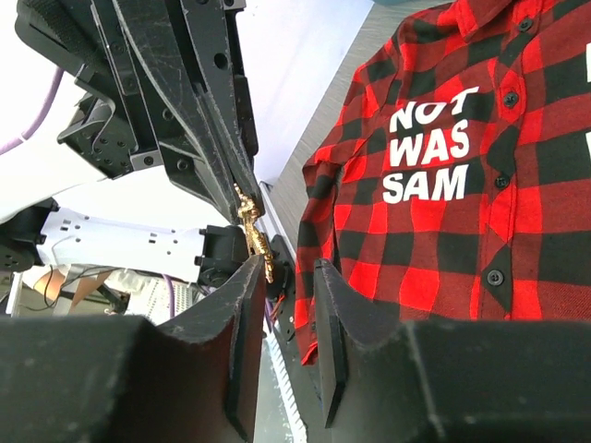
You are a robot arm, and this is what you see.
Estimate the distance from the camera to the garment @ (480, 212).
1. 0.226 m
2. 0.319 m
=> 2
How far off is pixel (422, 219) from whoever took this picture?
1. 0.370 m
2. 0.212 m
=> 1
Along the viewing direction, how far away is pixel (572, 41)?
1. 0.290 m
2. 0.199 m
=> 1
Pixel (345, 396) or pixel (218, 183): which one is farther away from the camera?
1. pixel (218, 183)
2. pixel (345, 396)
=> 1
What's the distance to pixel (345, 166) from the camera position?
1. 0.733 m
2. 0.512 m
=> 2
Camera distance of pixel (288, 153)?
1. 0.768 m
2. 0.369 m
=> 1
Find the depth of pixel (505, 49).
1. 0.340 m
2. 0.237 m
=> 1
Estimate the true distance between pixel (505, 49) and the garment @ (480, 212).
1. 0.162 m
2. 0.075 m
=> 1
